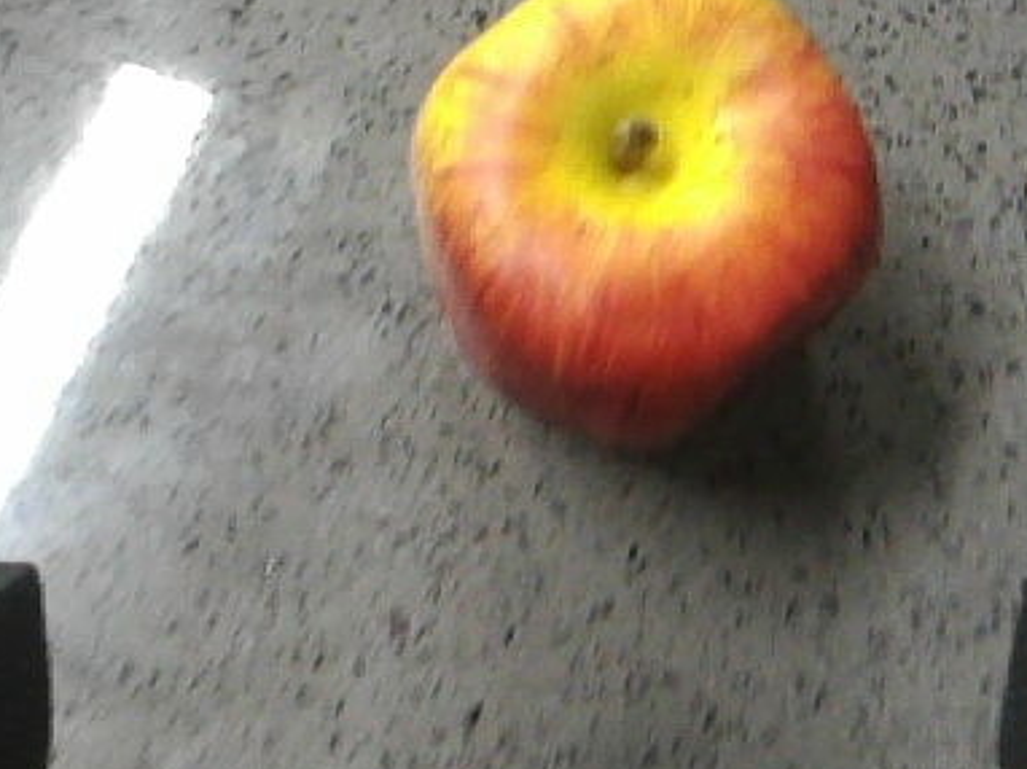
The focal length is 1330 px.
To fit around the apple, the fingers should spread 2.5 inches.
